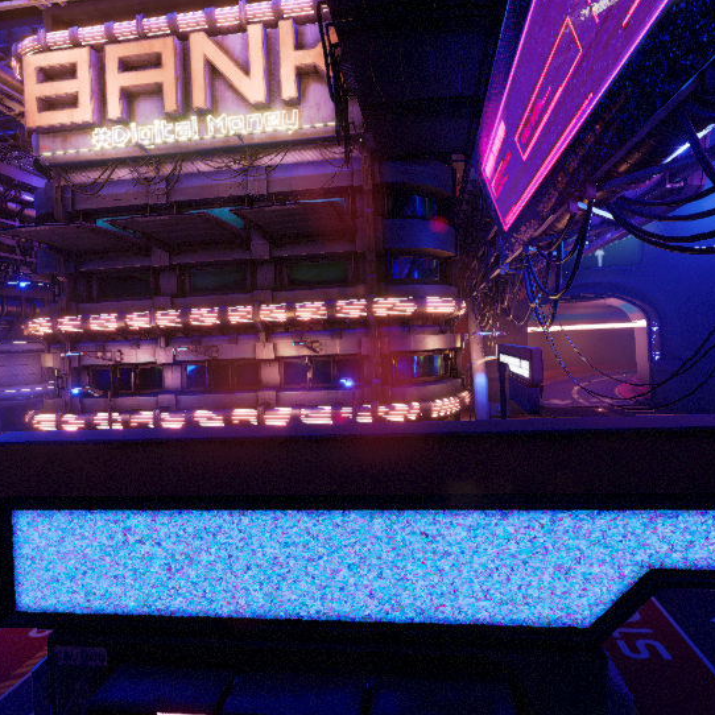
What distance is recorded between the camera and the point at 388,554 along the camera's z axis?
6.20 ft

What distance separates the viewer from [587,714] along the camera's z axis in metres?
1.73

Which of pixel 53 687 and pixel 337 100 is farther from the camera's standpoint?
pixel 337 100

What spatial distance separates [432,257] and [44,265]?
64.0 feet

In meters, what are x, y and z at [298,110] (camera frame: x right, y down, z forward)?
(-2.54, -10.91, 18.18)

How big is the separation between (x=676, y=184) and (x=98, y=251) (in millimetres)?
23075

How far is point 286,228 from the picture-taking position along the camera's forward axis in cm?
1834

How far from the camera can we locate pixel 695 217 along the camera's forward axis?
7338 mm

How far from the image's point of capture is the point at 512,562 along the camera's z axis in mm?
1797

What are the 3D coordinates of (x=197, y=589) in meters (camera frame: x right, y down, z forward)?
(-0.73, 1.06, 2.05)

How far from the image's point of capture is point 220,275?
21.1 meters

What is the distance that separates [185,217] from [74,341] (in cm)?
1046

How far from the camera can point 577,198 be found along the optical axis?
9419mm

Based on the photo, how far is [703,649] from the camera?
10078 mm

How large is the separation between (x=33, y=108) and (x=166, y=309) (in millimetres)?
10736

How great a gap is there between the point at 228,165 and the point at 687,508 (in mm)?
21304

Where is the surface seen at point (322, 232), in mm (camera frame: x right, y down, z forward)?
(-1530, -5662, 18877)

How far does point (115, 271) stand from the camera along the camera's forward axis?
21.7m

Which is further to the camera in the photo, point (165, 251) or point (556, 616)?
point (165, 251)

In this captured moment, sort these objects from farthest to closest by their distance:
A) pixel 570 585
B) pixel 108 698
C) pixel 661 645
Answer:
pixel 661 645
pixel 108 698
pixel 570 585

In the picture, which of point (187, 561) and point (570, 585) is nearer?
point (570, 585)

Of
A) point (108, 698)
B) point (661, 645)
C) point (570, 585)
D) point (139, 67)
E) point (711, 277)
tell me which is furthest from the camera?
point (711, 277)

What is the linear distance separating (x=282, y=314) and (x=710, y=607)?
1749 centimetres
